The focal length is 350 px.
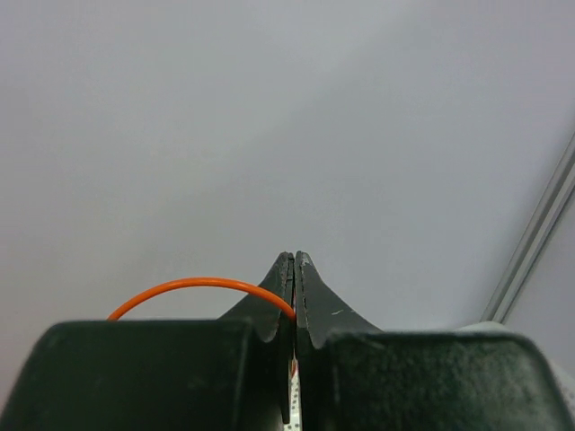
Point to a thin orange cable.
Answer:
(198, 282)

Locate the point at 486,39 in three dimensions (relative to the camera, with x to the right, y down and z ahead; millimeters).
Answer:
(221, -201, 394)

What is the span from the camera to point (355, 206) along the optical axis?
443 millimetres

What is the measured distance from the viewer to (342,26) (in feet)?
1.090

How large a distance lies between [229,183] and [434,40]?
0.267 meters

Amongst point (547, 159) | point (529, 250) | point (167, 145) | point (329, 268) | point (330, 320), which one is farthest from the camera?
point (529, 250)

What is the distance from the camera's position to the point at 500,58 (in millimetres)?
414

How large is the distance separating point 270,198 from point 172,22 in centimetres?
19.2

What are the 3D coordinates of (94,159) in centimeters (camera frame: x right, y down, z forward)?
(-17.5, -5.0, 31.0)

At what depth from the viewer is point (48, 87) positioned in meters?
0.273

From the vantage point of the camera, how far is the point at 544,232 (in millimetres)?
577

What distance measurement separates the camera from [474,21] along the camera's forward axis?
14.89 inches

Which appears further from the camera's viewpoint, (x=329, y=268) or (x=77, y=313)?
(x=329, y=268)

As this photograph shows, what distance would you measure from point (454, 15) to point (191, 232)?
361 millimetres

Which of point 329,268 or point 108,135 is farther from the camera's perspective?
point 329,268

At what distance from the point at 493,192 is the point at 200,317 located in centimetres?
45.7

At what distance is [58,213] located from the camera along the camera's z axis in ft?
1.048

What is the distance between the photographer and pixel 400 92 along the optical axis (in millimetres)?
387
